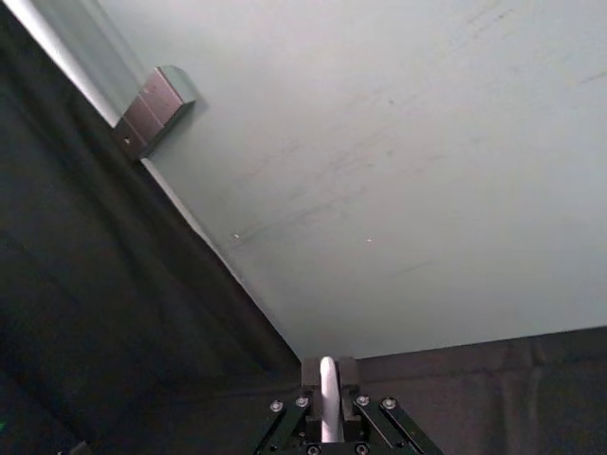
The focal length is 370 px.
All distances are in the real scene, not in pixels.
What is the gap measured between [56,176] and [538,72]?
97.5 centimetres

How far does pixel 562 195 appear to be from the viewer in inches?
22.17

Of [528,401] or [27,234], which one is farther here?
[27,234]

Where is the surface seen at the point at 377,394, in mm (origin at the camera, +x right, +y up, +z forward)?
(83, -186, 415)

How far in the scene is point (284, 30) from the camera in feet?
2.074

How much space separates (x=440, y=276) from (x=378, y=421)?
64.8 centimetres

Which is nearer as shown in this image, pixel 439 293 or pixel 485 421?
pixel 485 421

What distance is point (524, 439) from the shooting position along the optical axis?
28.6cm

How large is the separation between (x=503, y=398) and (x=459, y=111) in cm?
41.6

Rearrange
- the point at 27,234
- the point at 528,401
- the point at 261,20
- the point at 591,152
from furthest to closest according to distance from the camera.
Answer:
the point at 27,234
the point at 261,20
the point at 591,152
the point at 528,401

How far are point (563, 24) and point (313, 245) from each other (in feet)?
1.856

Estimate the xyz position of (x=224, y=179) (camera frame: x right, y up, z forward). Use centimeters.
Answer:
(-18.2, 11.2, 86.3)

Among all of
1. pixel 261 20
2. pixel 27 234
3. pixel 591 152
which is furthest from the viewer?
pixel 27 234

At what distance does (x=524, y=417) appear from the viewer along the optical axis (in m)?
0.299

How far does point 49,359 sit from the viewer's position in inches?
31.72

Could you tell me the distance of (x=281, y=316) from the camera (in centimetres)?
101.2

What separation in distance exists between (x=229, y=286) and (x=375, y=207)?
460 millimetres

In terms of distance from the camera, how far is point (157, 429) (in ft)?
2.212

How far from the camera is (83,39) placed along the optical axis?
0.846 metres

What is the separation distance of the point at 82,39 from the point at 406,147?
771 millimetres

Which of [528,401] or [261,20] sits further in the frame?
[261,20]

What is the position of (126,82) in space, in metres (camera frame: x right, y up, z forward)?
(-0.406, 0.334, 0.852)

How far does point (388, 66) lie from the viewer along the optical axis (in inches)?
23.05
